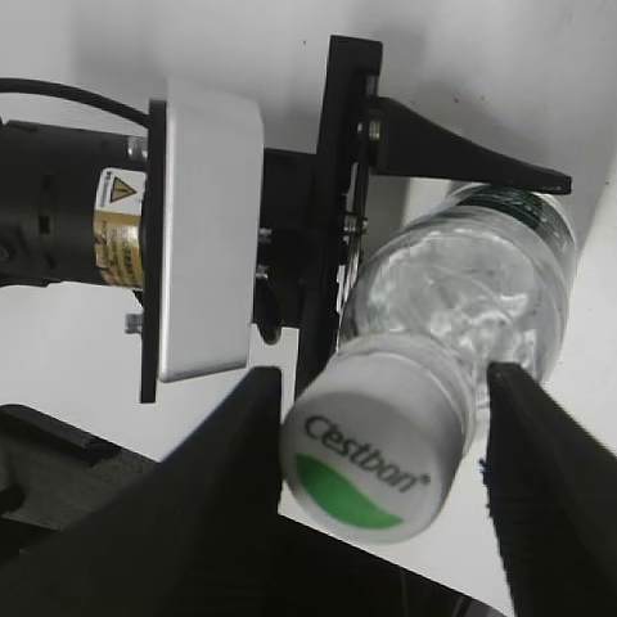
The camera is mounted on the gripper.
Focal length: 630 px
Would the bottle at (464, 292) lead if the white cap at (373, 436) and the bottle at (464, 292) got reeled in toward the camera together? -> No.
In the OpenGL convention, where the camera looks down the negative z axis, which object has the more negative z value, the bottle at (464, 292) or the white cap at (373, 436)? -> The bottle.
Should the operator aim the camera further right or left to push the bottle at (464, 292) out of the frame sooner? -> Left.
